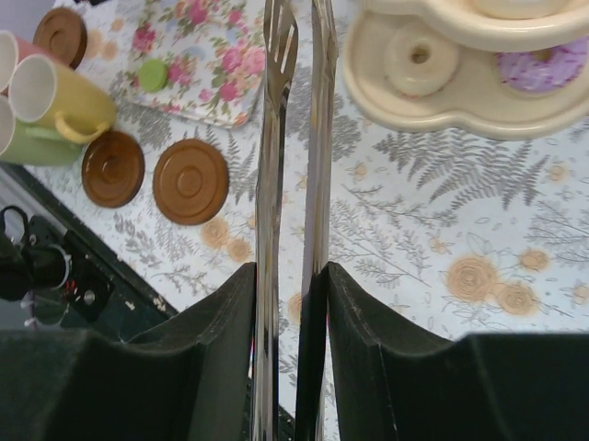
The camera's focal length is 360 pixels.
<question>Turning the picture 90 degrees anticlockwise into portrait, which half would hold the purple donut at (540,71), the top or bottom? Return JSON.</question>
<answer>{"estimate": "top"}</answer>
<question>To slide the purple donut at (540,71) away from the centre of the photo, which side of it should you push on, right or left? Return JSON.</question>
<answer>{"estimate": "left"}</answer>
